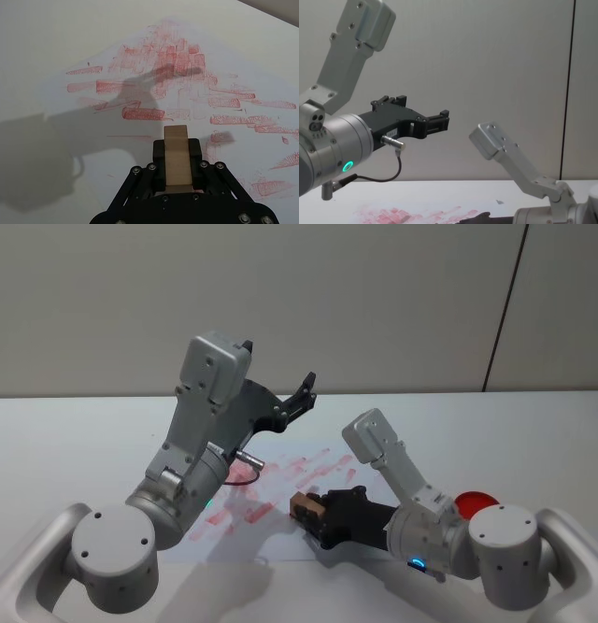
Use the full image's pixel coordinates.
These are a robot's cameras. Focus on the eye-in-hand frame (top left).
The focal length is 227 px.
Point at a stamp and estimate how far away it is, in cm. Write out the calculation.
Position in the image: (175, 135)
Edge pixels: (165, 159), (189, 158)
Apparent size = √((189 - 165)² + (159 - 158)²) = 24 px
True size ≈ 1.7 cm
Distance = focal length × true size / apparent size = 227 × 1.7 / 24 = 16.1 cm
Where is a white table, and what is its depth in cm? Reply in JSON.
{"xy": [55, 2], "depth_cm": 35.3}
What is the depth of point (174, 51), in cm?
27.4
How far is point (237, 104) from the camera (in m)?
0.225
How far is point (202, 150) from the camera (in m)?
0.195
